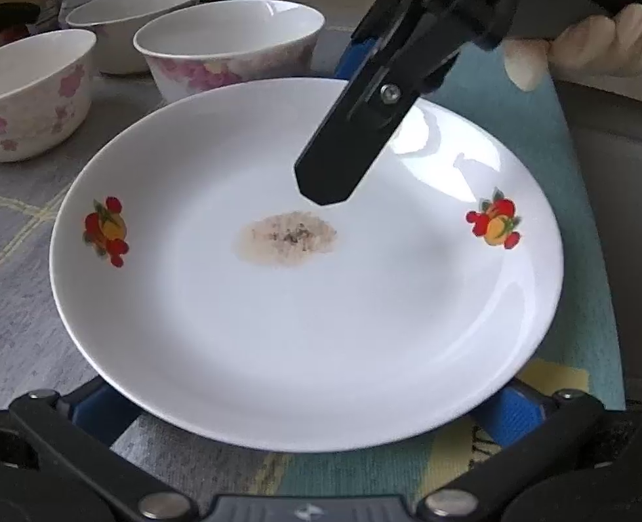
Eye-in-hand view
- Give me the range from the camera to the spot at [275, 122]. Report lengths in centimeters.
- 21.2 cm from the camera.
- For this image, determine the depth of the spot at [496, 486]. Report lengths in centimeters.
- The depth is 6.5 cm.
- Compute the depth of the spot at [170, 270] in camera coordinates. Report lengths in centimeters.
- Depth: 17.4 cm.
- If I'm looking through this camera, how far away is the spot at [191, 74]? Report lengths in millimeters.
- Approximately 226 mm.
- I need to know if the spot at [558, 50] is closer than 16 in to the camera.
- Yes
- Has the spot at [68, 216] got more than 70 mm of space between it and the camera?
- Yes
